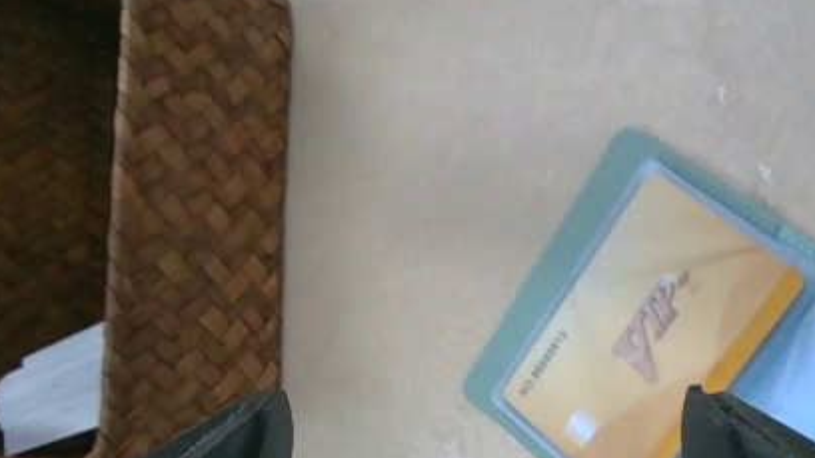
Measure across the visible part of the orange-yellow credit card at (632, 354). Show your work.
Physical span ≈ 8.7 cm
Endpoints: (560, 451), (731, 223)
Apparent span = √((731 - 560)² + (451 - 223)²) = 285 px
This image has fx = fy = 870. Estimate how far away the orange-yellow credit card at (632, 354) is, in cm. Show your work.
Distance from the camera = focal length × physical span / apparent span = 870 × 8.7 / 285 = 26.6 cm
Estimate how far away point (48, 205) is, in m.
0.378
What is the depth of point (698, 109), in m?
0.266
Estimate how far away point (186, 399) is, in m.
0.308
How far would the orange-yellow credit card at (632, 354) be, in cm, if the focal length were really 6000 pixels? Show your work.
Distance from the camera = focal length × physical span / apparent span = 6000 × 8.7 / 285 = 183.2 cm
